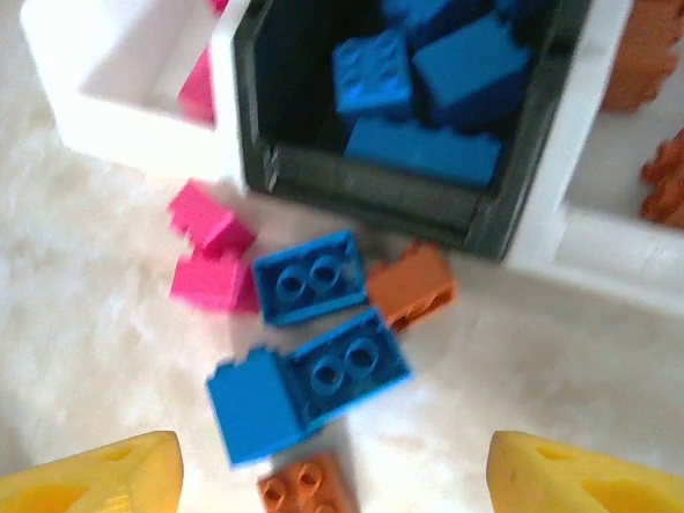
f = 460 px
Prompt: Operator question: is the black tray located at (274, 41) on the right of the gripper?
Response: No

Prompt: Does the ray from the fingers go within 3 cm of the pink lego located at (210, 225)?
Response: No

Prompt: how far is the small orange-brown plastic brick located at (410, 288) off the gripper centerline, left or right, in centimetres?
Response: 3 right

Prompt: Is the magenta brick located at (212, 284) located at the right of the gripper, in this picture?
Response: No

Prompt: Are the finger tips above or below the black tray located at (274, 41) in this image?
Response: Below

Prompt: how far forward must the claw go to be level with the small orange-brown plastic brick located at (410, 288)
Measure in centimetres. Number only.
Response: 9

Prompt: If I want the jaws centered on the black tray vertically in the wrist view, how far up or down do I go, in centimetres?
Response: 8 up

